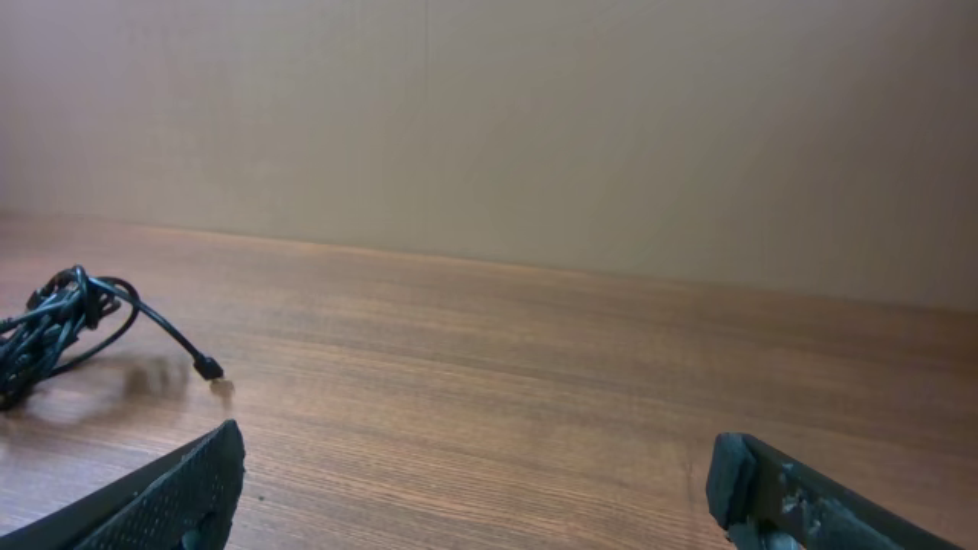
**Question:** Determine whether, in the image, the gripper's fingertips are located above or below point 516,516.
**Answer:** above

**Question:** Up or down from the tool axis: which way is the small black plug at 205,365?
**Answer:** down

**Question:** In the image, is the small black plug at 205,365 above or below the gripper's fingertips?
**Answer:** above

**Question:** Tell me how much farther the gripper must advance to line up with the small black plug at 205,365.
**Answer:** approx. 0.26 metres

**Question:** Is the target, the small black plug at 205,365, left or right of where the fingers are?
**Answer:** left

